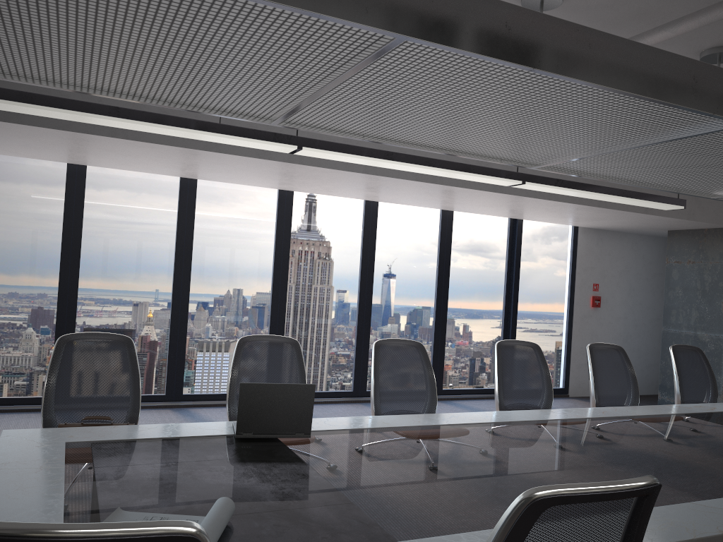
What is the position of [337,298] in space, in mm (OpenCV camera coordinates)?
(-306, 350, 7857)

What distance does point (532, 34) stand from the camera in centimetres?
209

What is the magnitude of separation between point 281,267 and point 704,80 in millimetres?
5625

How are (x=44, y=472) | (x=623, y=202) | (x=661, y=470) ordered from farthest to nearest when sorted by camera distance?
(x=623, y=202), (x=661, y=470), (x=44, y=472)

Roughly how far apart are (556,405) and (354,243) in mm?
3589

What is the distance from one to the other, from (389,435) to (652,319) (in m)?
8.18

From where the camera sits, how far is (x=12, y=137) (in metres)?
5.16

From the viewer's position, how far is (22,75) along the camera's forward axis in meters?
2.62

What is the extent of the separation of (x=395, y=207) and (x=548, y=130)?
5.25m

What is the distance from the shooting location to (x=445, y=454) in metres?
2.98

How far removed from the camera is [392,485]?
2478 mm

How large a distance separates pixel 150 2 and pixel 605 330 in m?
9.14

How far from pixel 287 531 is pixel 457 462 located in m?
1.12

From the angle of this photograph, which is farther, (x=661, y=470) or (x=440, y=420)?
(x=440, y=420)

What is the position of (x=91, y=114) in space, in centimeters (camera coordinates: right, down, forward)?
(-167, -97, 387)

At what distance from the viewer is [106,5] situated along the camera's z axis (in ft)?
6.06

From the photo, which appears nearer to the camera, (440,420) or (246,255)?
(440,420)

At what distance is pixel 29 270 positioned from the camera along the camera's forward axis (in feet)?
21.0

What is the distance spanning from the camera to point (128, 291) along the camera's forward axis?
268 inches

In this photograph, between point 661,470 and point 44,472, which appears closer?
point 44,472

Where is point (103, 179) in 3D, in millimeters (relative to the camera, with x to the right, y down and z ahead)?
(-2759, -977, 6693)

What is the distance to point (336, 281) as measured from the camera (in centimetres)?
785

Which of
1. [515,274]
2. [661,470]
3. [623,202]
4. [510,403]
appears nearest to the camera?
[661,470]
